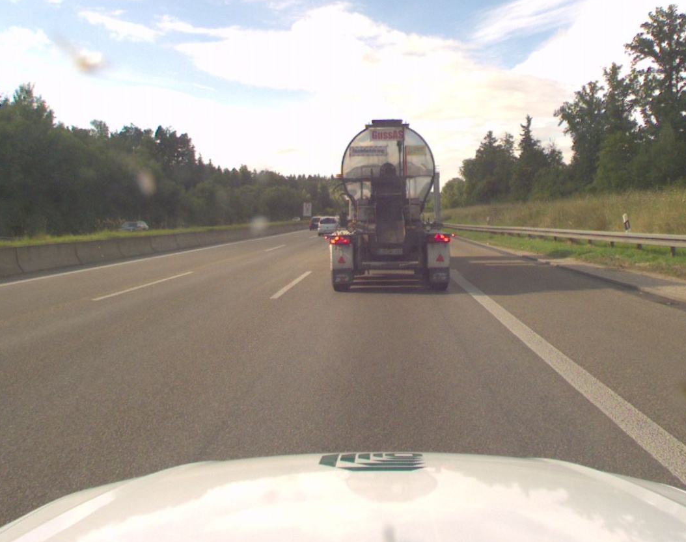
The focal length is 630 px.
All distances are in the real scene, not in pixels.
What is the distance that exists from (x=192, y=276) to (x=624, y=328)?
11898 mm

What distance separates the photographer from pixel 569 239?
24587mm

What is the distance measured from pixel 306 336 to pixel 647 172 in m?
80.7

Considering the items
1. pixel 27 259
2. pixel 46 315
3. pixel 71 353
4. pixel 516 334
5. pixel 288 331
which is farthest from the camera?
pixel 27 259

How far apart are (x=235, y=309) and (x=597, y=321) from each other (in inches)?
225

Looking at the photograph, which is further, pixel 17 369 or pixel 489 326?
pixel 489 326

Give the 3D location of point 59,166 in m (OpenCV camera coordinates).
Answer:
(-28.86, -10.71, 64.69)

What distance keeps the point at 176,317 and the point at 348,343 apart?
3.48 meters

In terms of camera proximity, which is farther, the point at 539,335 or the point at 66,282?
the point at 66,282

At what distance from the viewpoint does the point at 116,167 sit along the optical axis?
2843 inches

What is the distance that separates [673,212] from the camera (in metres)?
24.2

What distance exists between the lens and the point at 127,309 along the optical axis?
1086 cm

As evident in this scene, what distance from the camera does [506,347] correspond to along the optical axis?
7225 millimetres

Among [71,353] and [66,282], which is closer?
[71,353]

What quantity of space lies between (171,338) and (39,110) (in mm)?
62879

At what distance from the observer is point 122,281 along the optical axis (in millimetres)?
15893

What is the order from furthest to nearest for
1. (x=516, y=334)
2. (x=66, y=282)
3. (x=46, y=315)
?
1. (x=66, y=282)
2. (x=46, y=315)
3. (x=516, y=334)

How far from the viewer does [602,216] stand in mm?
27864

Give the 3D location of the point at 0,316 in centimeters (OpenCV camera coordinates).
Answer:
(-545, 69, 1037)

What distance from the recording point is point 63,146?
62889mm

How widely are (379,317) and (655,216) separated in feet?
59.0

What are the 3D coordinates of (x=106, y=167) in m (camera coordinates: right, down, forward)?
(-26.15, -11.51, 70.23)

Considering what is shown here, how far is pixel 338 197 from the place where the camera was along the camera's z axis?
13003 mm
